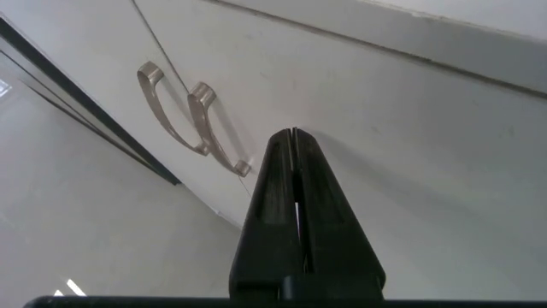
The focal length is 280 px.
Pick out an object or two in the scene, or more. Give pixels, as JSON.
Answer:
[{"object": "handles", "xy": [204, 127]}]

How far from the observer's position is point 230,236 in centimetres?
82.2

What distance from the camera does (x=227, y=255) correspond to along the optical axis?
79.7cm

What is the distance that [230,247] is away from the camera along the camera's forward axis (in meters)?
0.808
